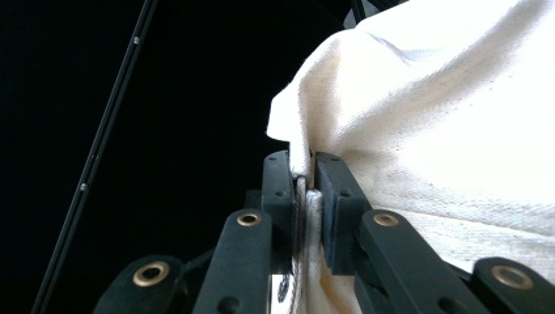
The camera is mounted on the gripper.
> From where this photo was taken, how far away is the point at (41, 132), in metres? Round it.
I'd say 0.91 metres.
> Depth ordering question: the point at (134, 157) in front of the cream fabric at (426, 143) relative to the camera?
No
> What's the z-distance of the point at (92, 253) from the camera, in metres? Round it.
Close to 1.02 metres.
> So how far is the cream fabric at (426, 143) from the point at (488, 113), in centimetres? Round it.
Approximately 3 centimetres.
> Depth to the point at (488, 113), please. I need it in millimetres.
Somewhere near 137 millimetres.
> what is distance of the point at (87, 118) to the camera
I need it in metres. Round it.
0.96 metres, roughly.
